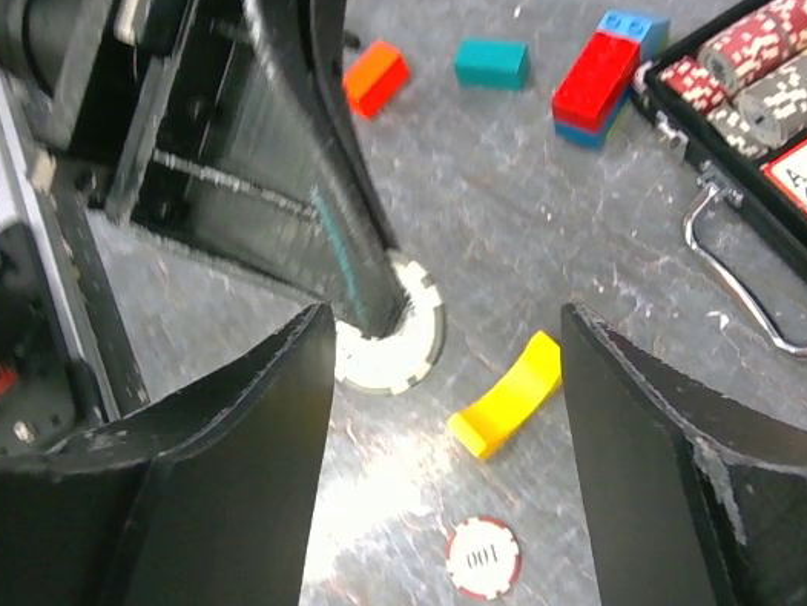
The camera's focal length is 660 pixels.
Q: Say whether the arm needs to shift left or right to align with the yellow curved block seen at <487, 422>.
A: right
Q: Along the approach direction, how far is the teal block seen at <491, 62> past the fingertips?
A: approximately 31.8 cm
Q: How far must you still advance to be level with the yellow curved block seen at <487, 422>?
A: approximately 7.5 cm
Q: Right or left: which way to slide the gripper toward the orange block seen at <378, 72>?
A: left
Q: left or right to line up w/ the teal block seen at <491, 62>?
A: right
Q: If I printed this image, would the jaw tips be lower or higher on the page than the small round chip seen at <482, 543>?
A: higher
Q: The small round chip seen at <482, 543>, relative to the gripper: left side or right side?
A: right
